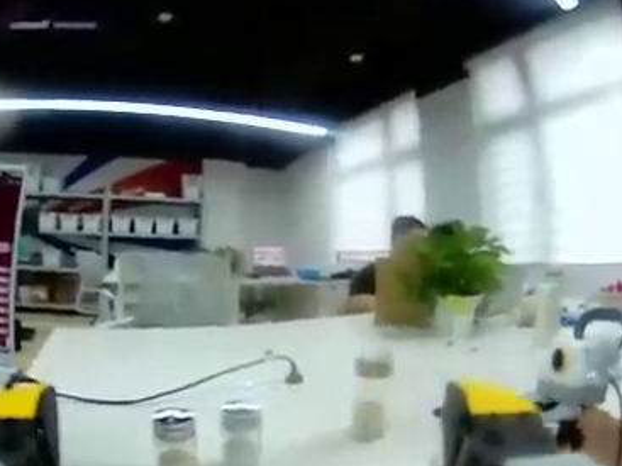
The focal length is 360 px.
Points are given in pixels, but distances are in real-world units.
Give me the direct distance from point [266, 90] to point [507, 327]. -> ~3.37 metres
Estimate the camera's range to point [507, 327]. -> ~1.11 metres
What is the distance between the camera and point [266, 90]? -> ~3.64 metres
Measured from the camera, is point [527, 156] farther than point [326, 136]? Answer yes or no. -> no
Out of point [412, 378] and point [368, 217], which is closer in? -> point [412, 378]
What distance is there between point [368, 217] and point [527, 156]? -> ~2.10 metres
